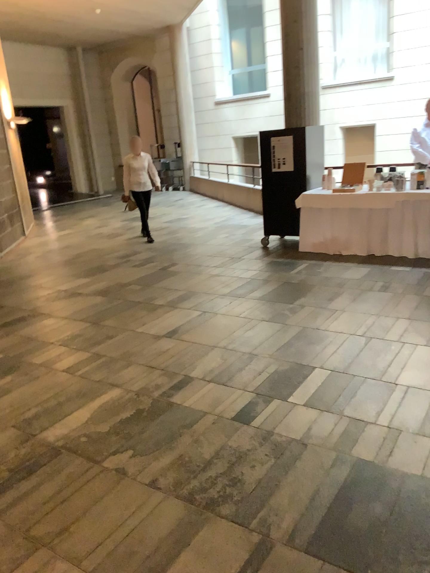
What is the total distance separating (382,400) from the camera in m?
2.63

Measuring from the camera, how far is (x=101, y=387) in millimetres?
3068

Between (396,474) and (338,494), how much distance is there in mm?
292

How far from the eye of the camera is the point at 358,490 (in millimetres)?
1996

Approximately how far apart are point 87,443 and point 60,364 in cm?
111

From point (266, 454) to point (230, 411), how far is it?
0.43 meters

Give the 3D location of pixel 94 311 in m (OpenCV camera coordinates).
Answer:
(-1.16, 0.25, 4.55)

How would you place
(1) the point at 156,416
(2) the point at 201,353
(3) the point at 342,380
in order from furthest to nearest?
(2) the point at 201,353, (3) the point at 342,380, (1) the point at 156,416

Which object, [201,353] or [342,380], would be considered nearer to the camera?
[342,380]

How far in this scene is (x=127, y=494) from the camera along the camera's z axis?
209 cm

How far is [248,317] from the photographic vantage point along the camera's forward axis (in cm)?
403

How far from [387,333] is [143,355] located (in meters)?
1.79

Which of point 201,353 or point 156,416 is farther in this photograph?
point 201,353

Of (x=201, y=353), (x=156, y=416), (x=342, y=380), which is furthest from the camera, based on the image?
(x=201, y=353)

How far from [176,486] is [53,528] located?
1.72 ft

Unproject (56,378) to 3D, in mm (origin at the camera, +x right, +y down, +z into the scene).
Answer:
(-1088, 636, 3254)

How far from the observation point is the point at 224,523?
1879mm

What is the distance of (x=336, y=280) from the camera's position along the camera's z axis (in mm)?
4859

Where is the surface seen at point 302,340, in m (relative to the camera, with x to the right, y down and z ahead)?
(0.64, 0.41, 3.51)

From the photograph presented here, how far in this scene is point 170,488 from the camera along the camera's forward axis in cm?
210

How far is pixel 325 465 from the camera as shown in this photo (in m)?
2.16

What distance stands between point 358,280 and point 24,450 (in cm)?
348

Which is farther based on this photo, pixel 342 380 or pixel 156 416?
pixel 342 380
